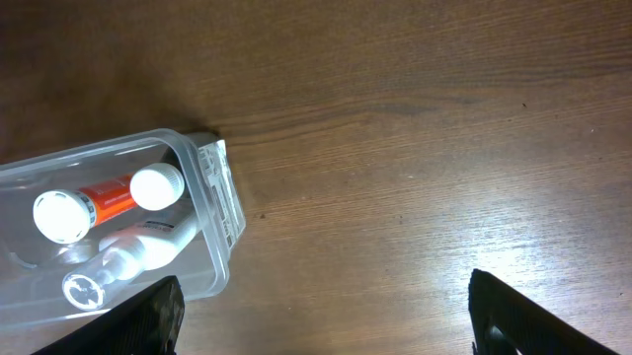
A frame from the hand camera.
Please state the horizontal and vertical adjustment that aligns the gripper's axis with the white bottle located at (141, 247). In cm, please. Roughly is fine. left: 13, down: 7
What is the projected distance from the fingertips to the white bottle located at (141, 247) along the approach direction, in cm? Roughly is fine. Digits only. 12
